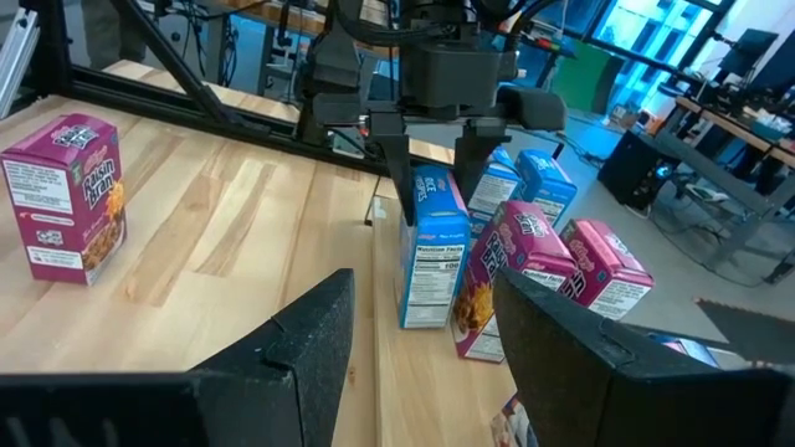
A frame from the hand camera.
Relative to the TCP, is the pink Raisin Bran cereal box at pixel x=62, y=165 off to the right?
no
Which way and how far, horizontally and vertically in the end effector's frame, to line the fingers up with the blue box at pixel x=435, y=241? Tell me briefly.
Go 1.8 centimetres right and 6.0 centimetres down.
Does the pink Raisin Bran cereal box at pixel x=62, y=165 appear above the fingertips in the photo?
Yes.
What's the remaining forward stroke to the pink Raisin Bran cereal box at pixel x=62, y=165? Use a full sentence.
In the gripper's forward direction, the gap from the tips to the pink Raisin Bran cereal box at pixel x=62, y=165 measures 17.8 centimetres.
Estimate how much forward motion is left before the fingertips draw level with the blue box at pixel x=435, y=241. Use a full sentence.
The approach depth from the fingertips to the blue box at pixel x=435, y=241 is about 17.0 centimetres.
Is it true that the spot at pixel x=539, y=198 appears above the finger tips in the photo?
Yes.
